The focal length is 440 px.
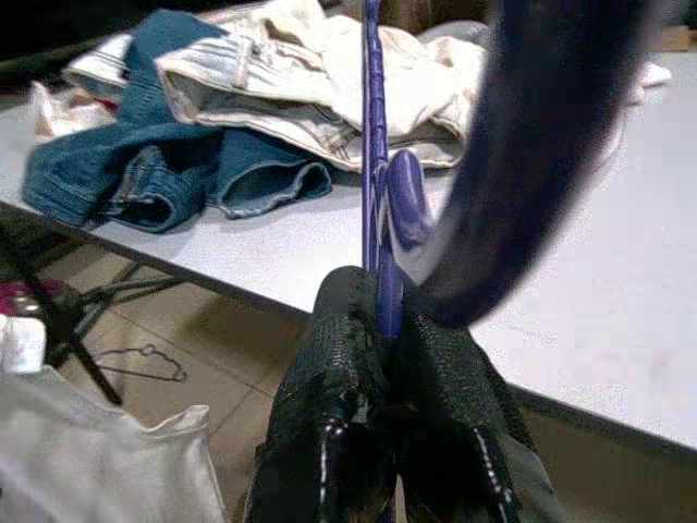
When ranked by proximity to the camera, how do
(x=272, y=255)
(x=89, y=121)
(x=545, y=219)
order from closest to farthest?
(x=545, y=219)
(x=272, y=255)
(x=89, y=121)

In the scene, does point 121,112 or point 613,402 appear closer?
point 613,402

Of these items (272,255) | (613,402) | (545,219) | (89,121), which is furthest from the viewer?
(89,121)

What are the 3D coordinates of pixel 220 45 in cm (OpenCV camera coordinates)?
(-10.9, -17.9, 37.1)

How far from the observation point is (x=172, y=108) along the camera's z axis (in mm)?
401

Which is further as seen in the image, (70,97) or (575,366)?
(70,97)

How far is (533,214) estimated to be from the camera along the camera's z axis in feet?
0.225

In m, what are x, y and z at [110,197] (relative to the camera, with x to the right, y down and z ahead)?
(-0.206, -0.051, 0.379)

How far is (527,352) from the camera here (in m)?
0.238

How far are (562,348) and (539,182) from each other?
20.4cm

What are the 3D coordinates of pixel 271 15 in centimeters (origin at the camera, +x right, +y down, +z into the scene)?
(-7.7, -23.9, 43.6)

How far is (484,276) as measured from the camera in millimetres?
73

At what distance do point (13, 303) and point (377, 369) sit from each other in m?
1.469

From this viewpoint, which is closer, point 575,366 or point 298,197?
point 575,366

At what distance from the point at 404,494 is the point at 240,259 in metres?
0.289

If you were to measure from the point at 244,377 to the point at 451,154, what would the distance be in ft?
3.003

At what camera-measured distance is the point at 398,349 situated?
7.2 cm

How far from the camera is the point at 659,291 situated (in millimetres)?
265

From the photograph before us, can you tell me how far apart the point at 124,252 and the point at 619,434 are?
1.201 feet

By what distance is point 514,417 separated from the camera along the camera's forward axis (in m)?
0.060

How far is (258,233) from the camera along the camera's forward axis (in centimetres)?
35.8

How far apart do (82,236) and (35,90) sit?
0.304 m

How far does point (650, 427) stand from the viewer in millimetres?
196
